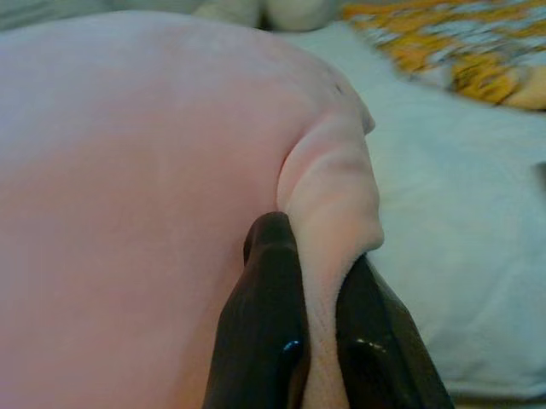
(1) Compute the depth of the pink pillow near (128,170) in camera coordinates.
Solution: 107 millimeters
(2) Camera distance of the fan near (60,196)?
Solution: Not in this picture
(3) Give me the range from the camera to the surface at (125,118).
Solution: 119 millimeters
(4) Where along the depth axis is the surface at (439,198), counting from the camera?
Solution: 391 millimeters
